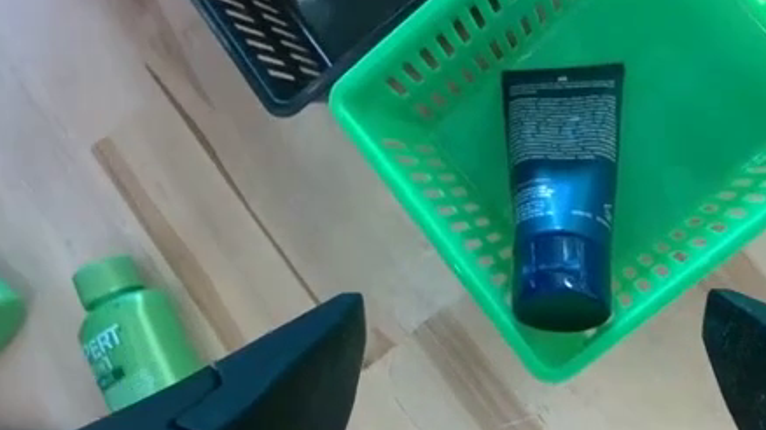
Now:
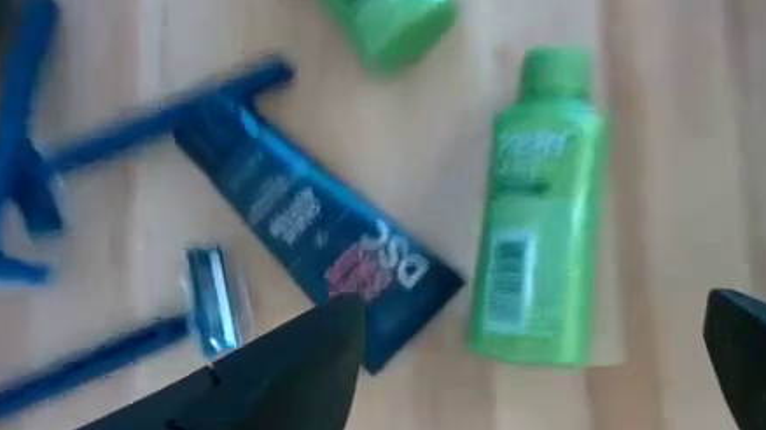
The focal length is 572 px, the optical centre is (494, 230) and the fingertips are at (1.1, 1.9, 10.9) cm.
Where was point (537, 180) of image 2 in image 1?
[114, 369]
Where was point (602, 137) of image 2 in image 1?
[154, 307]
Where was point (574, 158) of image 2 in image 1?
[128, 338]
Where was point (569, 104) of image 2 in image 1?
[111, 302]
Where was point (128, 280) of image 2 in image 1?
out of view
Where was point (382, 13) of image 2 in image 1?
out of view
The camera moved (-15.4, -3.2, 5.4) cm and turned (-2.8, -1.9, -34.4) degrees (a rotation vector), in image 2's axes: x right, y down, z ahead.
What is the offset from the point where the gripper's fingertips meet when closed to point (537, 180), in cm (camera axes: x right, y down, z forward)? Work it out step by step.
Same point in image 1: (114, 369)
Lens distortion: small
Corrected for the turn = (114, 369) rotated by (2.8, 1.9, 34.4) degrees = (136, 112)
Disparity in x = 136 - 537 = -401 px
Pixels from centre = 136 - 494 = -358 px
Depth = (focal length * move right - pixels from centre * move ahead) / disparity = (572 * (-15.4) - (-358) * 5.4) / (-401) = (-8808.8 - (-1933.2)) / (-401) = -6875.6 / (-401) = 17.1 cm
Right of the camera = (x - centre x) * depth / focal length = (537 - 494) * 17.1 / 572 = 1.3 cm
Down from the camera = (y - centre y) * depth / focal length = (180 - 230) * 17.1 / 572 = -1.5 cm
Offset = (right, down, depth) - fingertips = (1.3, -1.5, 17.1) - (1.1, 1.9, 10.9) = (0.2, -3.4, 6.2) cm
If I closed now, would that point be between the fingertips? no
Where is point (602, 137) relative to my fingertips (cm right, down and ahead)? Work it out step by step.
Same point in image 1: (154, 307)
Lens distortion: small
Corrected for the turn = (154, 307) rotated by (2.8, 1.9, 34.4) degrees = (201, 83)
Disparity in x = 201 - 602 = -401 px
Pixels from centre = 201 - 494 = -293 px
Depth = (focal length * move right - pixels from centre * move ahead) / disparity = (572 * (-15.4) - (-293) * 5.4) / (-401) = (-8808.8 - (-1582.2)) / (-401) = -7226.6 / (-401) = 18.0 cm
Right of the camera = (x - centre x) * depth / focal length = (602 - 494) * 18.0 / 572 = 3.4 cm
Down from the camera = (y - centre y) * depth / focal length = (137 - 230) * 18.0 / 572 = -2.9 cm
Offset = (right, down, depth) - fingertips = (3.4, -2.9, 18.0) - (1.1, 1.9, 10.9) = (2.3, -4.8, 7.1) cm
If I closed now, would that point be between the fingertips? no
